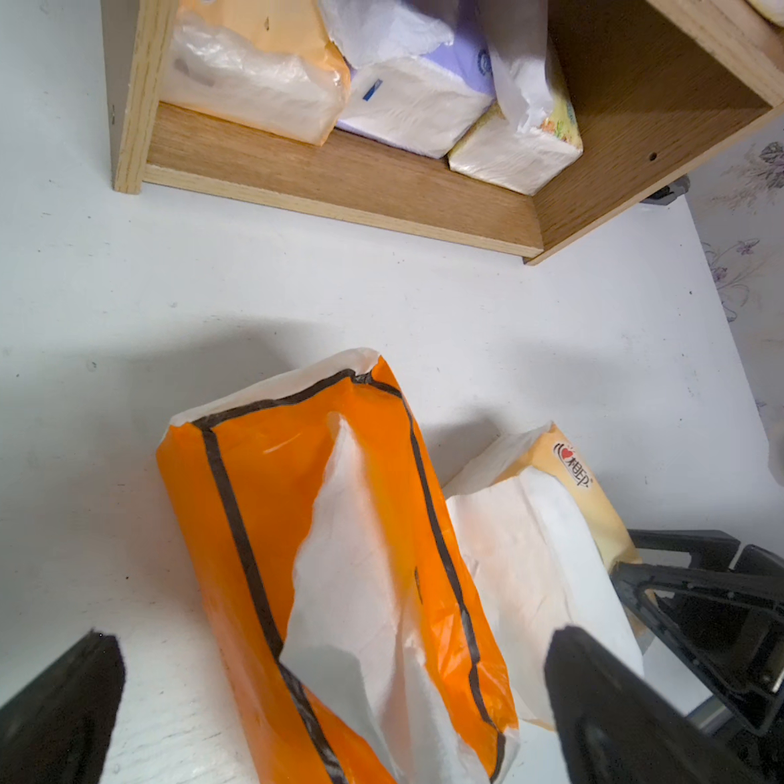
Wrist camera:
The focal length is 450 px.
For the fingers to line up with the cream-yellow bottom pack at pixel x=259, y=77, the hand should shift 3.6 cm left.
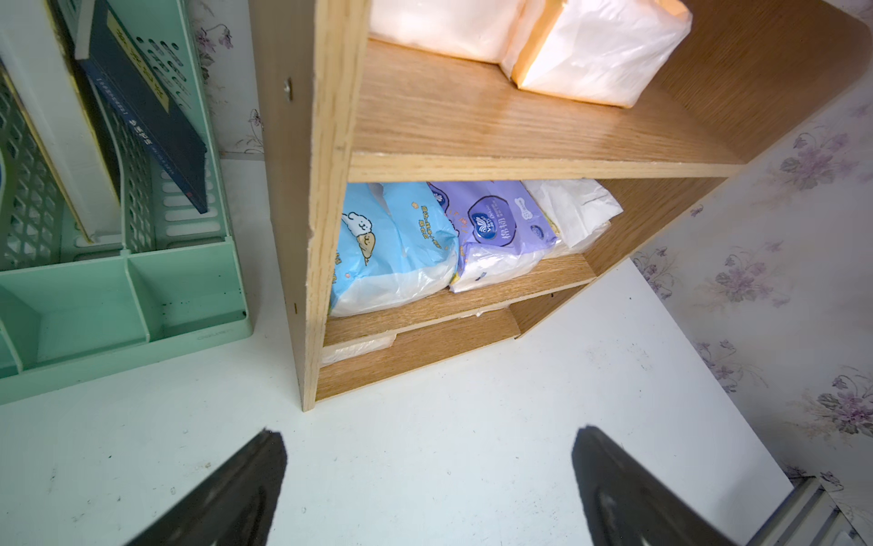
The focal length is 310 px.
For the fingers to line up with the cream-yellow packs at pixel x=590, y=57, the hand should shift 7.8 cm right.
